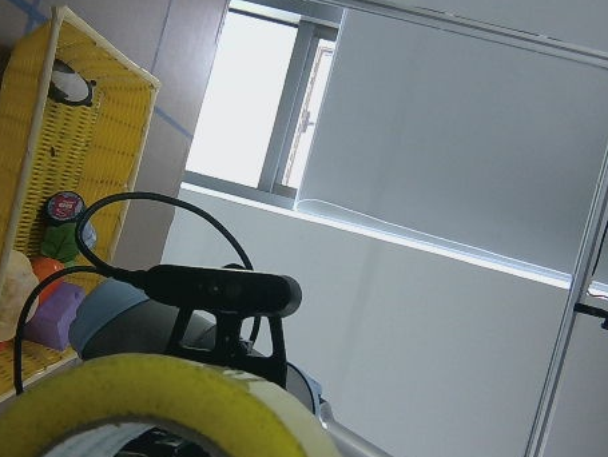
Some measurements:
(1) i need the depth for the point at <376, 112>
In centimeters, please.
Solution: 234.0
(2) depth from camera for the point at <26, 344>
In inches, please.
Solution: 27.9
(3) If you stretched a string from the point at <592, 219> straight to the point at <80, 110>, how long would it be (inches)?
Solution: 40.9
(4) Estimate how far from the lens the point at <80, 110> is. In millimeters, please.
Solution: 754
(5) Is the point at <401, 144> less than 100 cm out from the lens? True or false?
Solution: False
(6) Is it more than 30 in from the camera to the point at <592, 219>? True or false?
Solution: True
